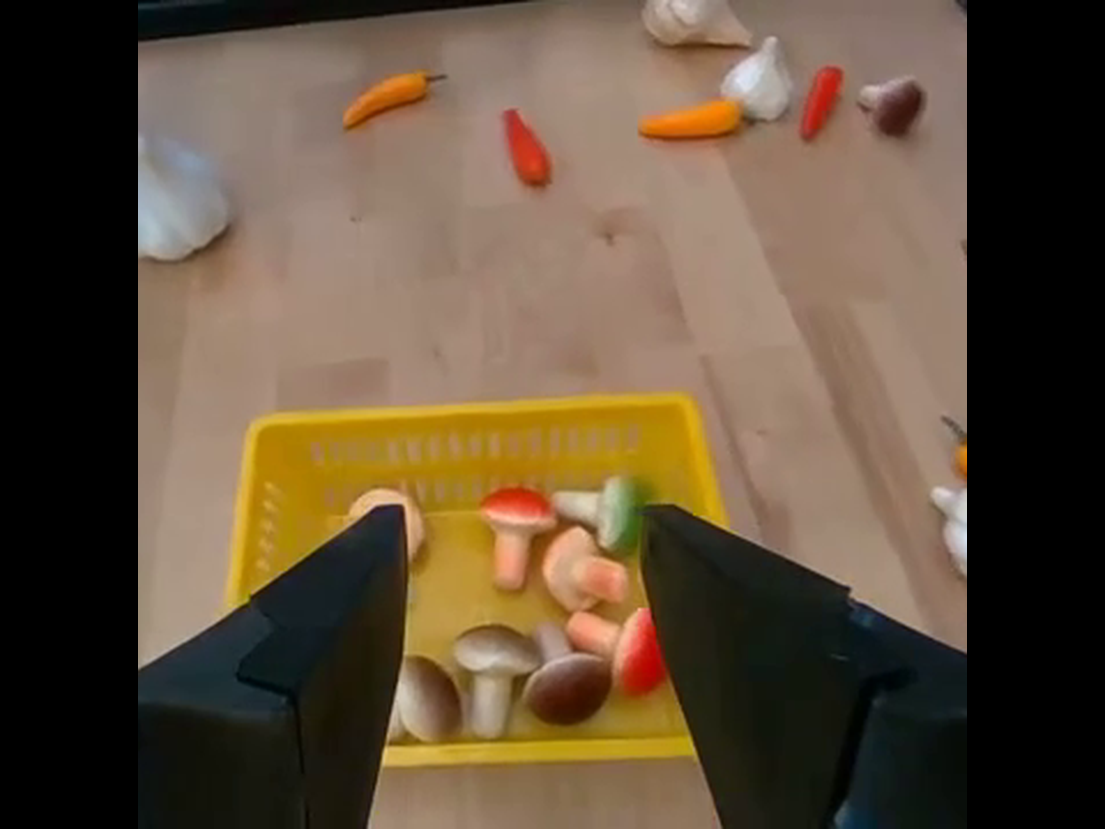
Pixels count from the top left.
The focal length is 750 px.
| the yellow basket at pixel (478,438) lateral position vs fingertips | 0.4 centimeters left. |
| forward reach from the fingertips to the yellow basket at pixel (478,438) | 14.8 centimeters. |
